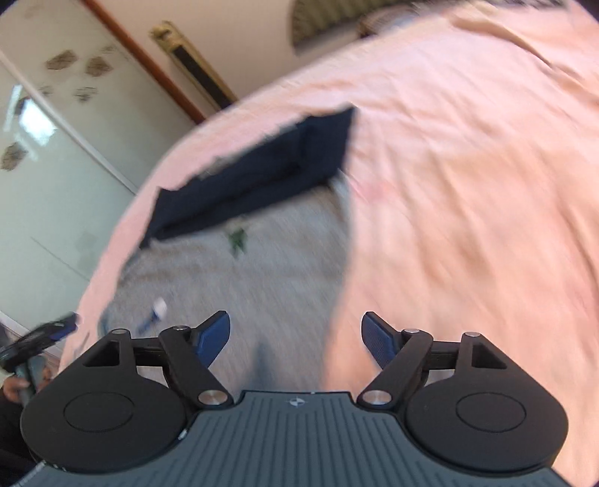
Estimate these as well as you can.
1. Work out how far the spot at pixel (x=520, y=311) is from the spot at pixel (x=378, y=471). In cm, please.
Approximately 13.0 centimeters
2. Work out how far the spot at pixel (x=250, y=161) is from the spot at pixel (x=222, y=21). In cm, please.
Approximately 133.8 centimeters
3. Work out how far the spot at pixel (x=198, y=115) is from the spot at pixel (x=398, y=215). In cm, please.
Approximately 173.3 centimeters
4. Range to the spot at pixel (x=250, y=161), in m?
Approximately 0.377 meters
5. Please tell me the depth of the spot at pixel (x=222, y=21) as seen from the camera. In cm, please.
Approximately 106.6 centimeters
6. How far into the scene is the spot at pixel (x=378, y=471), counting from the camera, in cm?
Approximately 3.6 centimeters
